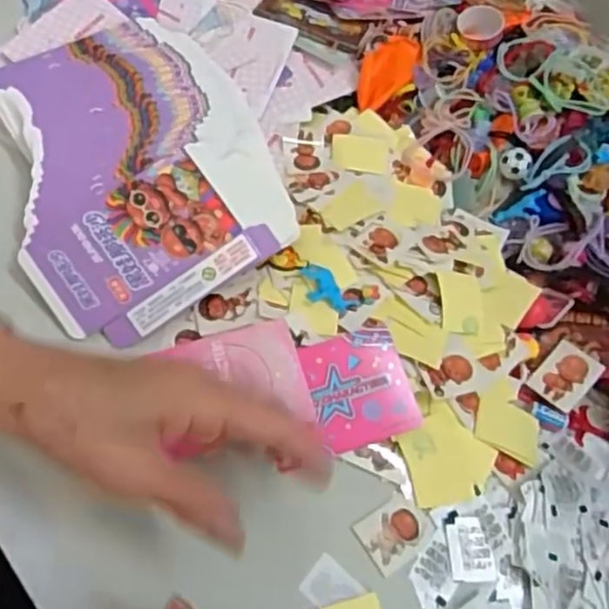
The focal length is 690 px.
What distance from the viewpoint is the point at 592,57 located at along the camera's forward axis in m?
0.527

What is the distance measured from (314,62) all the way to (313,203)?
0.442 feet

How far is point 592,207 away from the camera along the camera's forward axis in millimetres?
480

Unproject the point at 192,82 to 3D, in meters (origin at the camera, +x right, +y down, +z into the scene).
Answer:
(-0.078, -0.154, 0.469)

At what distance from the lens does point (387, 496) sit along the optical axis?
395mm

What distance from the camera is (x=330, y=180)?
0.477 meters

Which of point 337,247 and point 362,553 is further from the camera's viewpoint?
point 337,247

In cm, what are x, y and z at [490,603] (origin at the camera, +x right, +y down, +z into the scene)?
(9.6, 15.4, 37.4)

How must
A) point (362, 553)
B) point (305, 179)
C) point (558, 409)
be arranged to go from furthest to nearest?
point (305, 179) > point (558, 409) > point (362, 553)

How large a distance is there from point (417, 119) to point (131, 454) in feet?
1.164

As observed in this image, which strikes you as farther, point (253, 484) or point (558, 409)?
point (558, 409)

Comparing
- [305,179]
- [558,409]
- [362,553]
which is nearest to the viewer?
[362,553]

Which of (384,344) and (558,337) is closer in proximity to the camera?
(384,344)

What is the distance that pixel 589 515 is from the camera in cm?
40.8

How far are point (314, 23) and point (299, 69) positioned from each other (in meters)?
0.048

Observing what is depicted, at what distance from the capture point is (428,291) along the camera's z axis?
0.444 meters

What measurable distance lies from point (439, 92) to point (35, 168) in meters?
0.302

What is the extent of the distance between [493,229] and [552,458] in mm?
163

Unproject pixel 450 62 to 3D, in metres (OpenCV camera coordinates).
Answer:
(0.114, -0.190, 0.539)

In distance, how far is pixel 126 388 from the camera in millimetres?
277

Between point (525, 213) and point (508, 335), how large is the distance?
96 millimetres

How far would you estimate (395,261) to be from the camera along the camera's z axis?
1.454ft

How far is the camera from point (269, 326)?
0.415 metres
